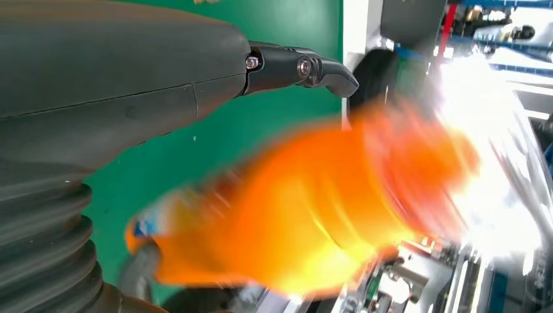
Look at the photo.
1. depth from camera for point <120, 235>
It's about 37.7 cm away.
